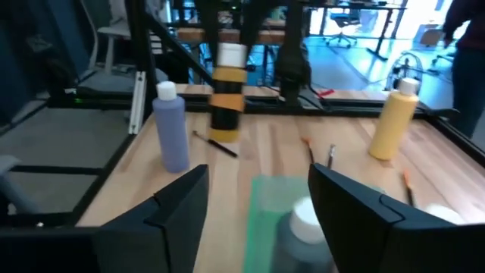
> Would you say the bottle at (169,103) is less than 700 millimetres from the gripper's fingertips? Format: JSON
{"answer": true}
